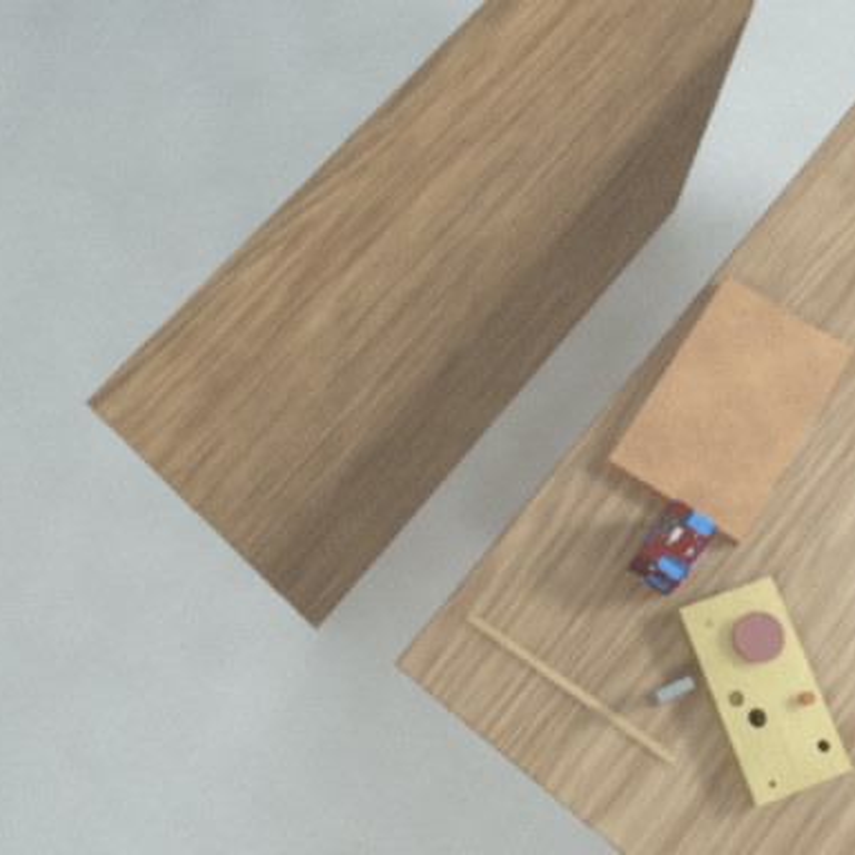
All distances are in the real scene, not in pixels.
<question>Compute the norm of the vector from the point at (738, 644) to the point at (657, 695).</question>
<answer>9cm.</answer>
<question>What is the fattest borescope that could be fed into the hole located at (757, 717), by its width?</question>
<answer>2cm.</answer>
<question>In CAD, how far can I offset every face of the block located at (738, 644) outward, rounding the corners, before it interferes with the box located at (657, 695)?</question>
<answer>2cm.</answer>
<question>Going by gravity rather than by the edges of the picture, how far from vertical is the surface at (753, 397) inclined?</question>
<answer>90°.</answer>
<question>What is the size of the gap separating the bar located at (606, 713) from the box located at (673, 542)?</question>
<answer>12cm.</answer>
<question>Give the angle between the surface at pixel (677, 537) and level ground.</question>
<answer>0°.</answer>
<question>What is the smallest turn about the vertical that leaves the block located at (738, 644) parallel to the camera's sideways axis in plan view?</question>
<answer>72°.</answer>
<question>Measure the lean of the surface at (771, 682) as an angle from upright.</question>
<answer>90°.</answer>
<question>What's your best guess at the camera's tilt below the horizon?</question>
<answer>72°.</answer>
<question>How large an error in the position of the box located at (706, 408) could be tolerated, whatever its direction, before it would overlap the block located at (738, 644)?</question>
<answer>4cm.</answer>
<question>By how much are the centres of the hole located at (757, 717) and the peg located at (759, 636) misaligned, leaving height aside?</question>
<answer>7cm.</answer>
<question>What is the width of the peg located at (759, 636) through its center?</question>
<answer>5cm.</answer>
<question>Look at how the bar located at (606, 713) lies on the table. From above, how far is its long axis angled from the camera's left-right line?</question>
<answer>36°.</answer>
